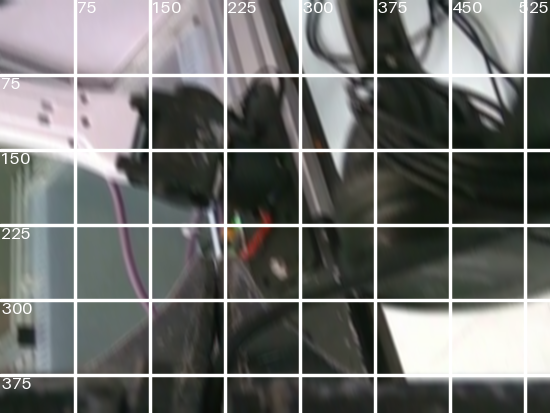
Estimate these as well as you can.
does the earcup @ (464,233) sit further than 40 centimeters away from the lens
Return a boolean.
false
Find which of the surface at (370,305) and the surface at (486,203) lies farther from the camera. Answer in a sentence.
In this photo, of the surface at (370,305) and the surface at (486,203), the more distant one is the surface at (370,305).
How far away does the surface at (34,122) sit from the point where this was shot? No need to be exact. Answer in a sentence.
Measured from the camera, the surface at (34,122) is 43 centimeters away.
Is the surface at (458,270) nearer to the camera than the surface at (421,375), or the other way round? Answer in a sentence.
Comparing how far the surface at (421,375) and the surface at (458,270) are from the camera, the nearer is the surface at (458,270).
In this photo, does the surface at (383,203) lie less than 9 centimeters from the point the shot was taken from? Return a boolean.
false
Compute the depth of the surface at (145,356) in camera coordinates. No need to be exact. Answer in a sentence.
The camera sees the surface at (145,356) at a depth of 8 centimeters.
